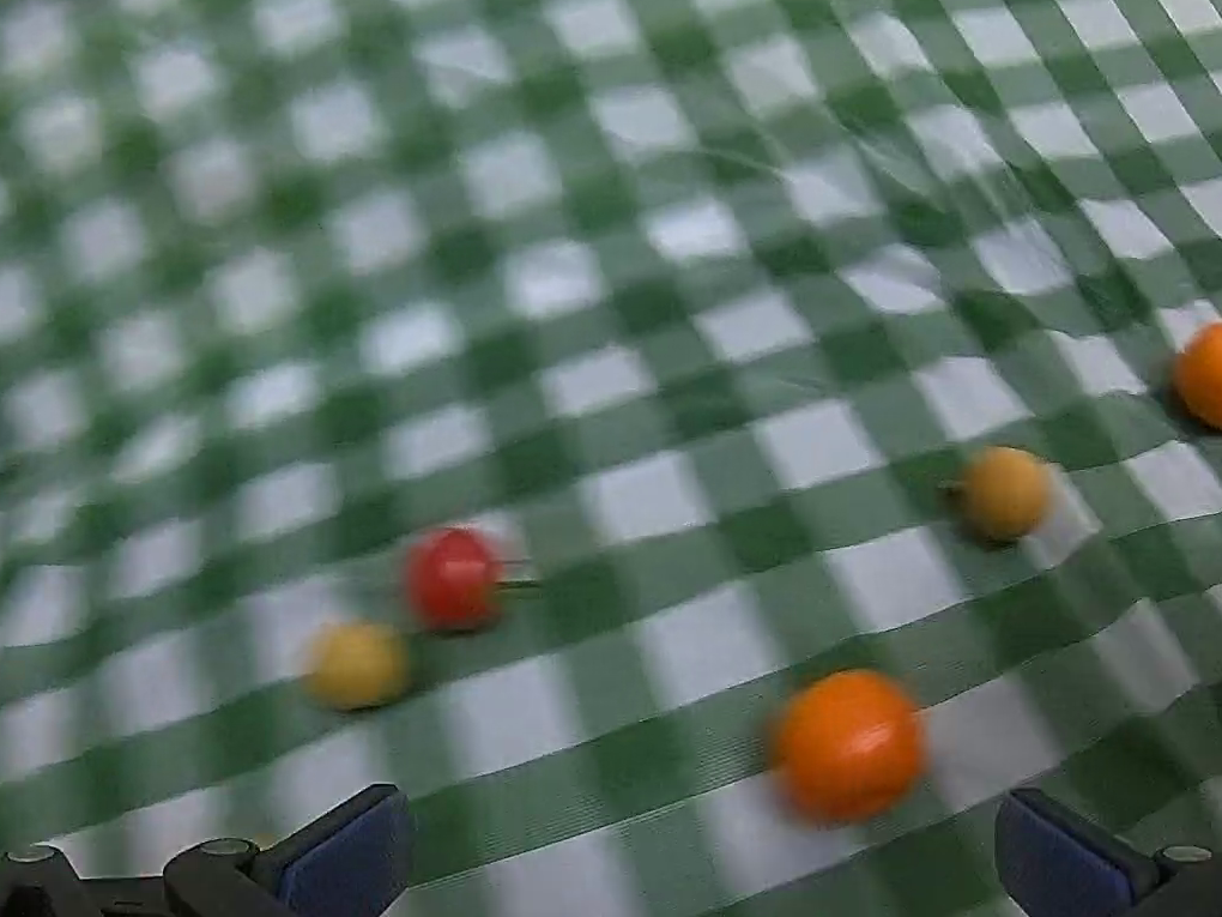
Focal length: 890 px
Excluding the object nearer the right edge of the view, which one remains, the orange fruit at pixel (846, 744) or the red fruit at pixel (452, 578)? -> the red fruit
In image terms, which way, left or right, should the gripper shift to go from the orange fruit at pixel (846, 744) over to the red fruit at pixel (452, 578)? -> left
